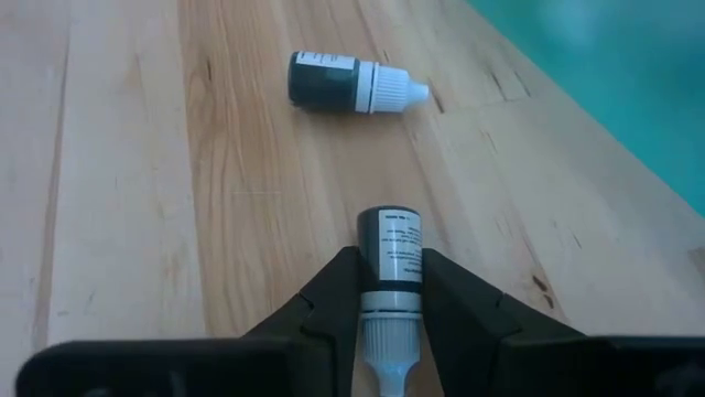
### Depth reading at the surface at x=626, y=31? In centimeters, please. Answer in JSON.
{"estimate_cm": 10.9}

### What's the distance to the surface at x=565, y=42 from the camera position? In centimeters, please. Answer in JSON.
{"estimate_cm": 12.9}

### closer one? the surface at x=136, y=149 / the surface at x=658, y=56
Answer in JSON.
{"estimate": "surface at x=658, y=56"}

